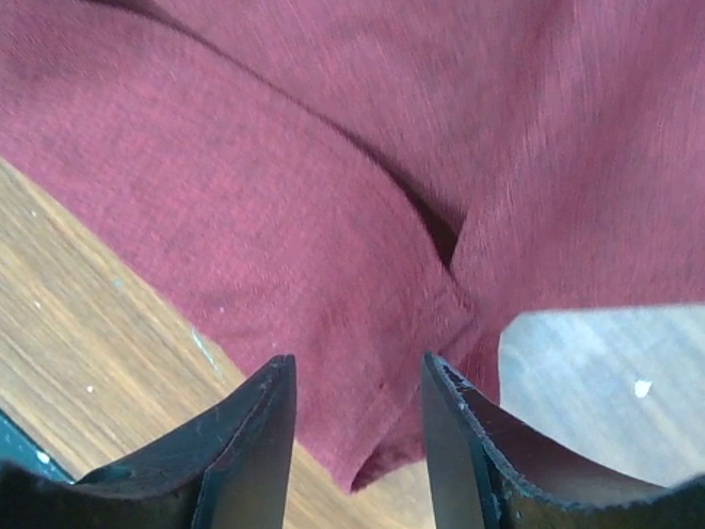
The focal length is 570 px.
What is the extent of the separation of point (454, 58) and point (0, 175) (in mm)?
198

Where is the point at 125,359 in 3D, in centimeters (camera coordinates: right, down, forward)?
(-10.7, 4.5, 26.9)

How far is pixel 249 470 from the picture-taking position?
86mm

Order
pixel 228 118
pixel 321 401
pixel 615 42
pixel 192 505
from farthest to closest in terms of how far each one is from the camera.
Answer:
pixel 321 401, pixel 228 118, pixel 615 42, pixel 192 505

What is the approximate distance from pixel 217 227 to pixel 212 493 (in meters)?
0.16

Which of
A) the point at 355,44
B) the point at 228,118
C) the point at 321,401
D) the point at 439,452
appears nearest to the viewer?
the point at 439,452

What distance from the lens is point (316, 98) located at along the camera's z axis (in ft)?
0.63

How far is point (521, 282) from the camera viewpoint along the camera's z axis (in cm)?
19.0

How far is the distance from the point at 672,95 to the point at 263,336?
0.16 m

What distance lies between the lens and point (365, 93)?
18.5 cm

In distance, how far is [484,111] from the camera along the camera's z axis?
17.5 centimetres

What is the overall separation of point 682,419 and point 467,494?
0.15 metres

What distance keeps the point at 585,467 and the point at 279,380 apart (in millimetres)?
66

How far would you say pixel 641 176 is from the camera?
16.8 centimetres

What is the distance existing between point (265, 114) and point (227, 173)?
0.085 feet

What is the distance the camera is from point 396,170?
192mm

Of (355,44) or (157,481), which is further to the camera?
(355,44)

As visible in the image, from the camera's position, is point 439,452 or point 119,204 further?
point 119,204

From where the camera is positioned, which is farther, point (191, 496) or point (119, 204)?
point (119, 204)

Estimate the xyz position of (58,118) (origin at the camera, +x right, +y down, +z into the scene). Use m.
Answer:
(-0.104, -0.051, 0.205)

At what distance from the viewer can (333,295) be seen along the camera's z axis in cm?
21.4

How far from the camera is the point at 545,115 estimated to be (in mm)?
163

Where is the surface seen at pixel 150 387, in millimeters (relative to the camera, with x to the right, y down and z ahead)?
(-97, 59, 272)
